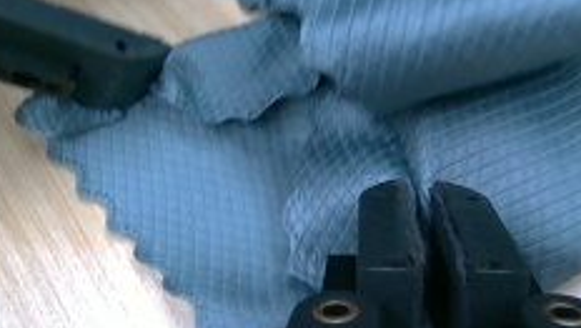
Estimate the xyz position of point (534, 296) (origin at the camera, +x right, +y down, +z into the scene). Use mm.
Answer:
(33, 18, 68)

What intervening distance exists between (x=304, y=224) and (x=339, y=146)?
1.8 centimetres

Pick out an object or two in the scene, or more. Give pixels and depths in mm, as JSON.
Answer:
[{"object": "cloth", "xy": [544, 48], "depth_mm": 109}]

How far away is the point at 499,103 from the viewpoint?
0.371 ft

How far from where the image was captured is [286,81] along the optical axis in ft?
0.406

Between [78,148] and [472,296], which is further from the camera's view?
[78,148]

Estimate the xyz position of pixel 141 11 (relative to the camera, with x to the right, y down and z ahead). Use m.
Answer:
(-0.042, -0.044, 0.170)

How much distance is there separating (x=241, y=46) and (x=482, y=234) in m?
0.079

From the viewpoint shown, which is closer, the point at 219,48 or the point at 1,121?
the point at 219,48

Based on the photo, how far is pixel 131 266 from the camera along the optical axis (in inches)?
5.11

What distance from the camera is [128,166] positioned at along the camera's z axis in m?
0.130

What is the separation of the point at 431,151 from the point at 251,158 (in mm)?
40

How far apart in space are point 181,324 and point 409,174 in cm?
5.9

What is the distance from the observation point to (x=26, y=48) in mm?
129

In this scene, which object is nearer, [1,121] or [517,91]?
[517,91]

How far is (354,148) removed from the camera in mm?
106

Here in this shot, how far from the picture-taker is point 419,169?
10.0 centimetres

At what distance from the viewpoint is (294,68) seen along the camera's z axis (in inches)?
4.90
